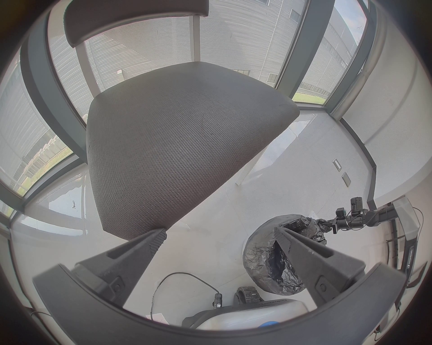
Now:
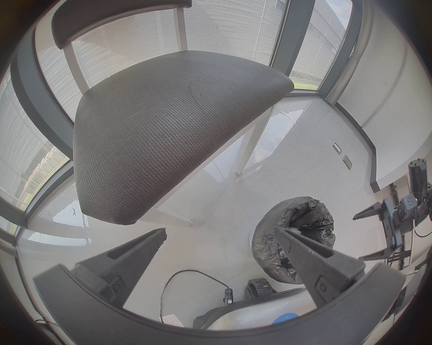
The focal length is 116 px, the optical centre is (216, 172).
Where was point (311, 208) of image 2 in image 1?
[303, 224]
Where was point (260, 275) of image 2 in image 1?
[249, 283]
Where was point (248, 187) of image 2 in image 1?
[246, 198]
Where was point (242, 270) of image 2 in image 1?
[233, 276]
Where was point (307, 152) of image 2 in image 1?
[307, 167]
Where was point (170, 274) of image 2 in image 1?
[164, 274]
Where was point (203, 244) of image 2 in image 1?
[198, 249]
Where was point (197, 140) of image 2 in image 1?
[206, 181]
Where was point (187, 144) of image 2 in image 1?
[198, 184]
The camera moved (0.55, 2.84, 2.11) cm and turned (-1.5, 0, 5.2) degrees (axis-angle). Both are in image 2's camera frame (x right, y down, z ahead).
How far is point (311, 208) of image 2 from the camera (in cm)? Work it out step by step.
Same point in image 1: (303, 224)
Lens distortion: too large to triangulate
Depth ≈ 27.2 cm
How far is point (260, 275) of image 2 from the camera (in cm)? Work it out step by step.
Same point in image 1: (249, 283)
Lens distortion: too large to triangulate
Depth ≈ 36.6 cm
